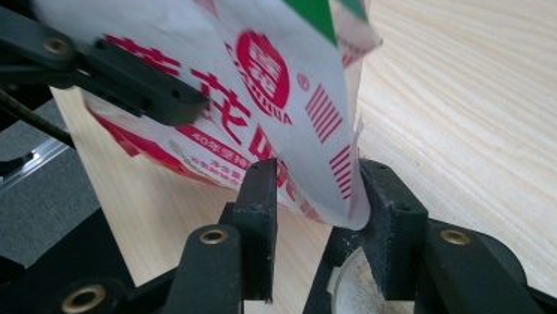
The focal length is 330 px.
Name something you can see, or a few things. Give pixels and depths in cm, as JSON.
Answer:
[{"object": "container", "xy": [358, 302], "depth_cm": 13.2}]

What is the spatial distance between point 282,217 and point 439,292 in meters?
0.178

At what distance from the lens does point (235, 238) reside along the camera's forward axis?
0.069 m

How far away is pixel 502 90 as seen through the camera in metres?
0.238

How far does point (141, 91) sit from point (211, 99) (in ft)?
0.078

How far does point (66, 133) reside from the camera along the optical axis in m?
0.315

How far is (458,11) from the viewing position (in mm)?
283

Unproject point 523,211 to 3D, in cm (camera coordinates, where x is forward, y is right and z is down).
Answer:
(19.7, 15.3, 3.4)

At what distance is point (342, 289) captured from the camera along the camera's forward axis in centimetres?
13.4

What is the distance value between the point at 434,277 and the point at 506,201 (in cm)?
18.2

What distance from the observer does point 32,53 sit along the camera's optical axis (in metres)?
0.097

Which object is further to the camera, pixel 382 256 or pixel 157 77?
pixel 157 77

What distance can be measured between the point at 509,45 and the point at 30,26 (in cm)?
30.6

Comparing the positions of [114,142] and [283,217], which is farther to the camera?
[114,142]

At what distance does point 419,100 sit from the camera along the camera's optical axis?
251 millimetres

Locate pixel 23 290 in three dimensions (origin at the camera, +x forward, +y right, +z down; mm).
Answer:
(343, -267, 140)

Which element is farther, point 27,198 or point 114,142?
point 27,198

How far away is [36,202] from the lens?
1124 millimetres
